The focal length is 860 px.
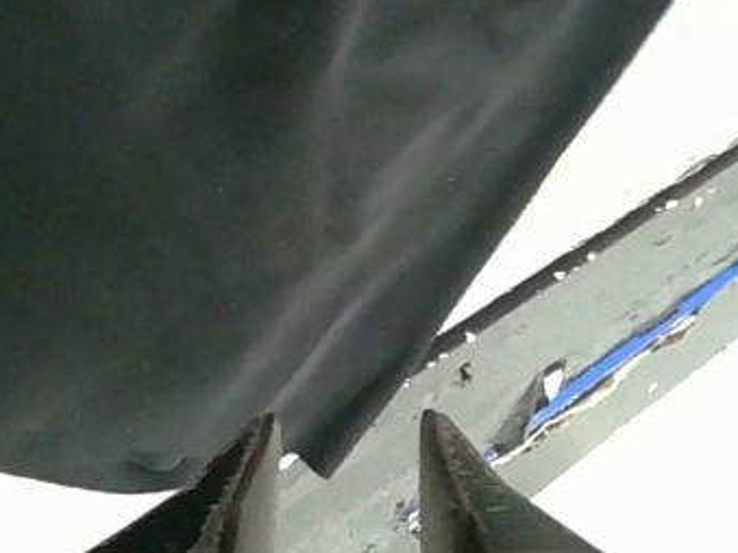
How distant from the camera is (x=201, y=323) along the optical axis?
159 millimetres

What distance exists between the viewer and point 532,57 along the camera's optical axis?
0.175 meters

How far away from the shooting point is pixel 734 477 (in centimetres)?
50.5

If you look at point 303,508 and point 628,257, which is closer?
point 303,508

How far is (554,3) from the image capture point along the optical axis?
0.554ft

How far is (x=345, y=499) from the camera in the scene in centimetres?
23.4

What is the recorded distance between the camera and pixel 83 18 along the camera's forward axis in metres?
0.111

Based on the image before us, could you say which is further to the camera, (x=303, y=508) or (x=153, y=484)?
(x=303, y=508)

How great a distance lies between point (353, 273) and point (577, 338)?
110mm

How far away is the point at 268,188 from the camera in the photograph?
0.494 ft

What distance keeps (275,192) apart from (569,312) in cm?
12.8

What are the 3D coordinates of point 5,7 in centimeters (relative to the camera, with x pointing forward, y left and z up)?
(10.4, 4.4, 3.3)

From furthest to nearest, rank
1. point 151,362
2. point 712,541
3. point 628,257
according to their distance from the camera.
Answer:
point 712,541, point 628,257, point 151,362

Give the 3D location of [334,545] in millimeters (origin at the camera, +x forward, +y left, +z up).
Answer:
(244, 10, -78)

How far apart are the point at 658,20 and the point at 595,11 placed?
1.5 cm

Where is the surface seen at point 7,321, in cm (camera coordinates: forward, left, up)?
(13.1, 5.6, -0.7)

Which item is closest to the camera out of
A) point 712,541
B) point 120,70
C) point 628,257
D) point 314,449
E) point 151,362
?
point 120,70

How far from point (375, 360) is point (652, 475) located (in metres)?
0.245

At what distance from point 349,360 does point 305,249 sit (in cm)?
4.0

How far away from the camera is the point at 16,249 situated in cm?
12.4

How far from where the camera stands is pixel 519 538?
87mm

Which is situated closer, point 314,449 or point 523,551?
point 523,551
